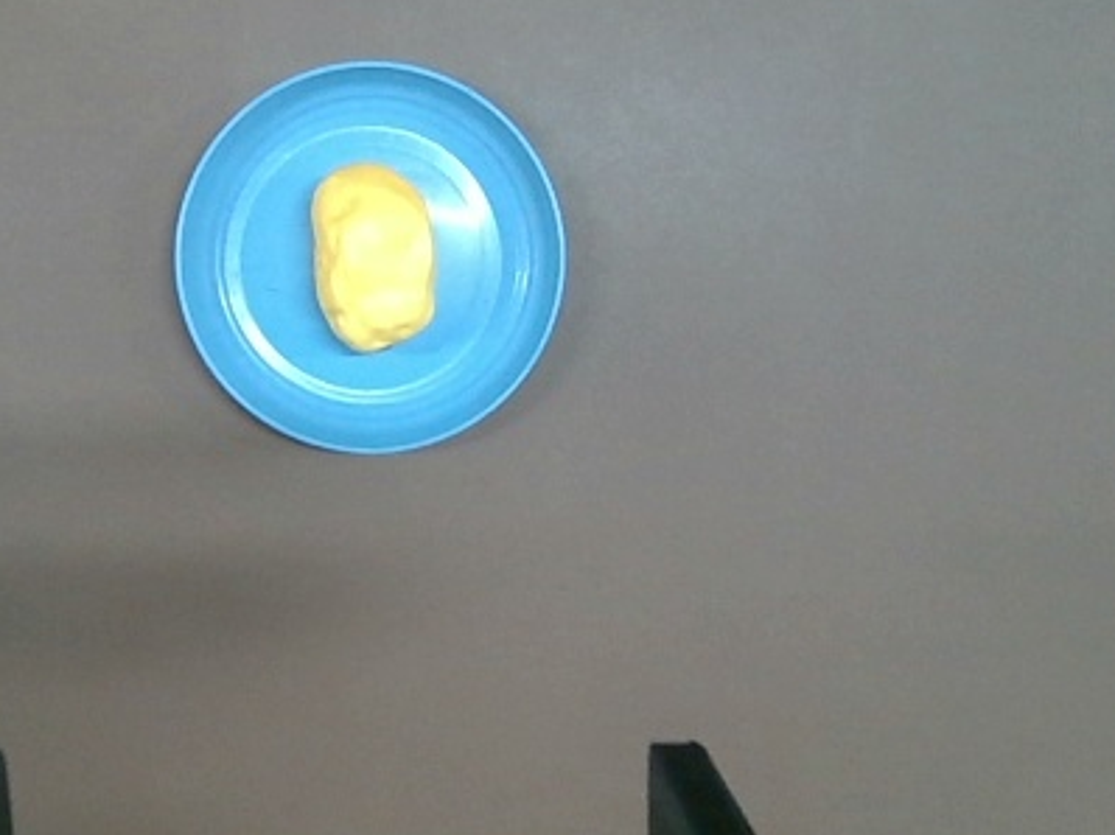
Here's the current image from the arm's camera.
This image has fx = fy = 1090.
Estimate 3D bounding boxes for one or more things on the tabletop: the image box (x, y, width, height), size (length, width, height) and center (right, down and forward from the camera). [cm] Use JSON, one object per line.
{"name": "blue plate", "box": [176, 62, 390, 392], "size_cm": [19.3, 19.2, 1.8], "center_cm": [-9.5, -8.1, 55.0]}

